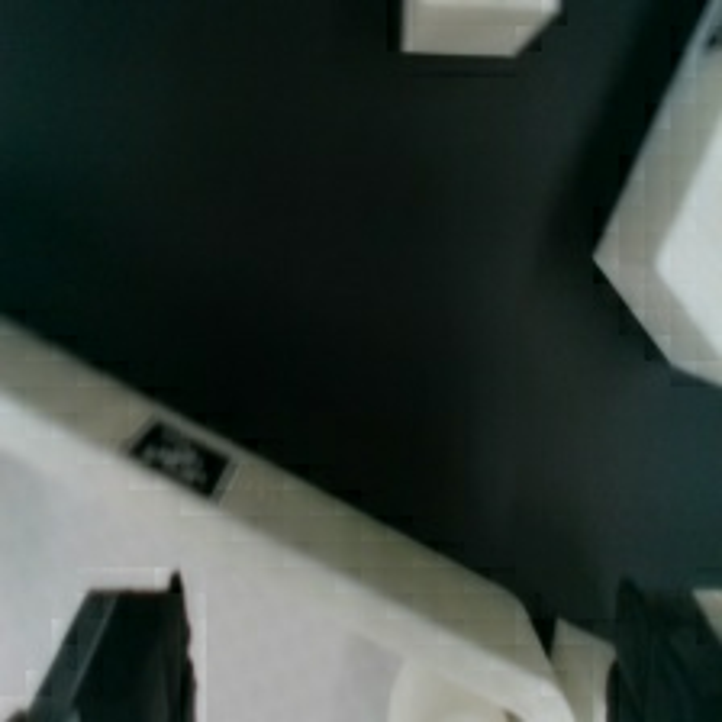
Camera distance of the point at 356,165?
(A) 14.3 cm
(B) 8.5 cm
A
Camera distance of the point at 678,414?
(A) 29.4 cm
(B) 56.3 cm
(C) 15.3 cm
C
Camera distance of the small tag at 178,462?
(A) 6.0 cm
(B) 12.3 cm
B
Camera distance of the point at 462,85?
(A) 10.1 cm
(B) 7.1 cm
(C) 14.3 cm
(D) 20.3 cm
C
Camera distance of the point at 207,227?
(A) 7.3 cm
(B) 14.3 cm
B
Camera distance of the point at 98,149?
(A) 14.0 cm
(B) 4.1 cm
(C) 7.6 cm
A
